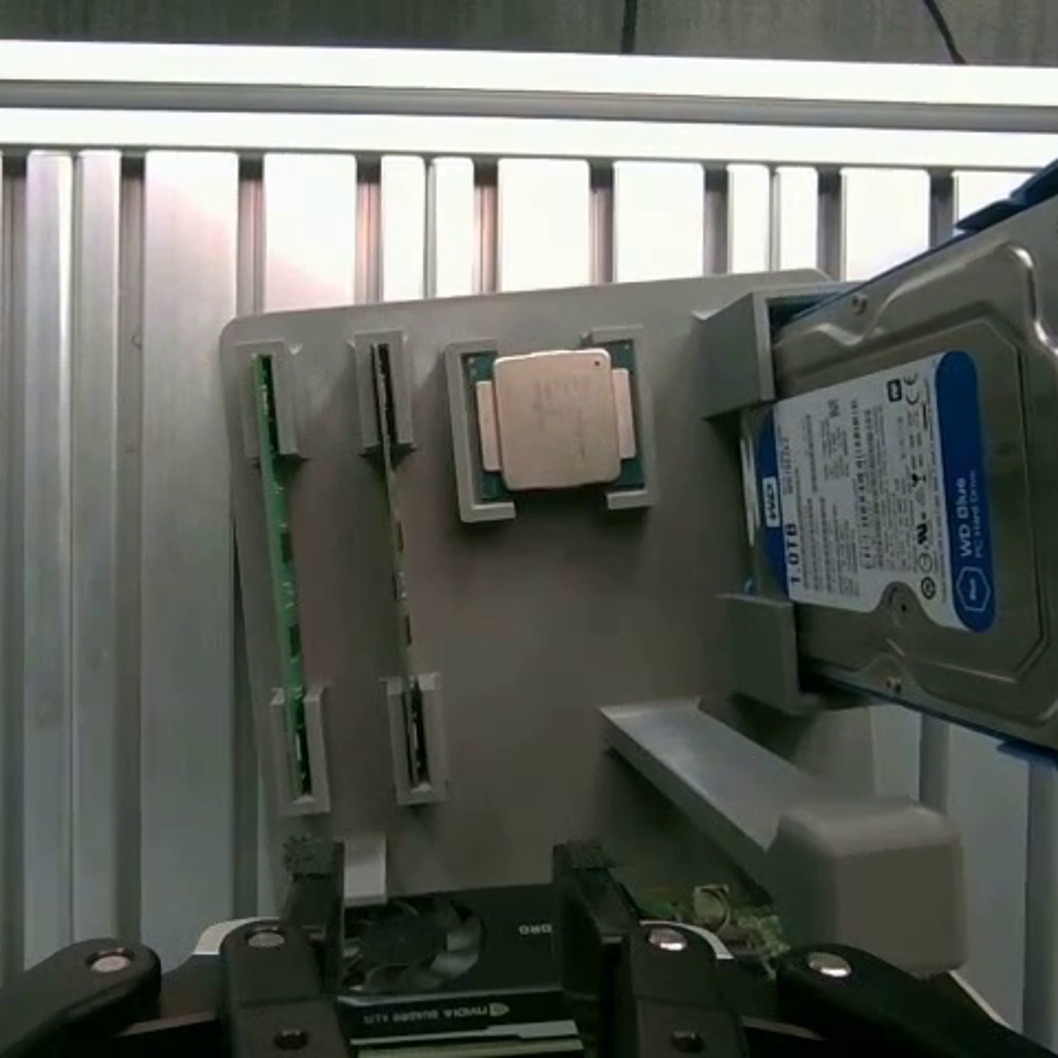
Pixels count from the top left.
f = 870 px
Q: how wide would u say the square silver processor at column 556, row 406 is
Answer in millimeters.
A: Maybe 50 mm.
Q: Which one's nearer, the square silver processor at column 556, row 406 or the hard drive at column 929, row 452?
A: It looks like the hard drive is nearer.
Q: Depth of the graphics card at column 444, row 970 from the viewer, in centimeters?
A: Roughly 22.8 cm from the viewpoint.
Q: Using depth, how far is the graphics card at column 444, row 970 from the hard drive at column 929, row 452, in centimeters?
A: About 17.4 cm apart.
